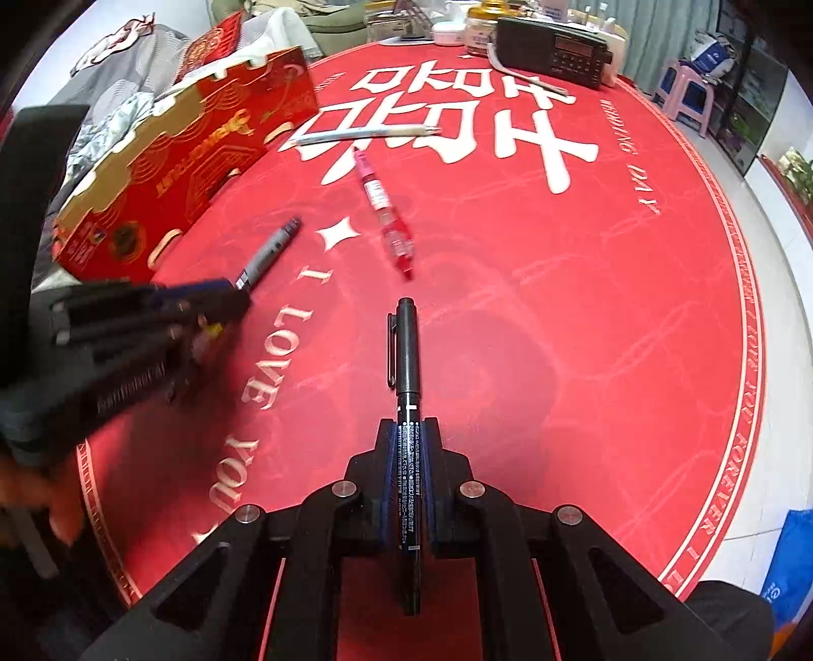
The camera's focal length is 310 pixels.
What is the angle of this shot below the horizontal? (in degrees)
63
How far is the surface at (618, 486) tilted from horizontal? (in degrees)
0
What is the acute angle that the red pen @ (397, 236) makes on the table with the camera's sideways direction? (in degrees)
72
